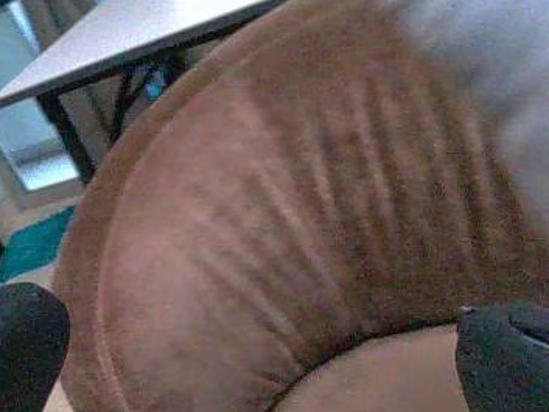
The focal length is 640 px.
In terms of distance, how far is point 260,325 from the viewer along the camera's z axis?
663mm

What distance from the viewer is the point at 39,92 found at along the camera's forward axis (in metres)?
0.898

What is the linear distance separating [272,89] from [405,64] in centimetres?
13.2

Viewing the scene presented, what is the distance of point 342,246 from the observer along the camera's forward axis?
681 millimetres

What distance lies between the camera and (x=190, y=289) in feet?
2.031

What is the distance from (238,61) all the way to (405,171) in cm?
21.0

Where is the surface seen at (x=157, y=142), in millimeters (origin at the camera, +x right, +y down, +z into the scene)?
(-122, -66, 661)

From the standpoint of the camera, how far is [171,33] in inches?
32.54

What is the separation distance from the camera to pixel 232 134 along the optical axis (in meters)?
0.666

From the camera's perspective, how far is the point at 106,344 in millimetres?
573

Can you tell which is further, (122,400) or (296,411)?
(296,411)

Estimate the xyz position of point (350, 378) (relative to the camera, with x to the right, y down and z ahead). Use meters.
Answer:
(0.083, 0.189, 0.687)

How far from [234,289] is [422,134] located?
0.241m

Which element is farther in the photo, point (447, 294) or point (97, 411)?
point (447, 294)

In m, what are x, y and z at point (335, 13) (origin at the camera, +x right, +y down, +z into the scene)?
(0.060, -0.195, 0.678)

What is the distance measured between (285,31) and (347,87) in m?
0.093

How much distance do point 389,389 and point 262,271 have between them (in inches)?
7.04

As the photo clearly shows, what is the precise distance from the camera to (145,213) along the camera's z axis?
62.3 cm

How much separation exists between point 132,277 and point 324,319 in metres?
0.226

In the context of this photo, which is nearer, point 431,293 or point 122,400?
point 122,400

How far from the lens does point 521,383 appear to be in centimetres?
8.5
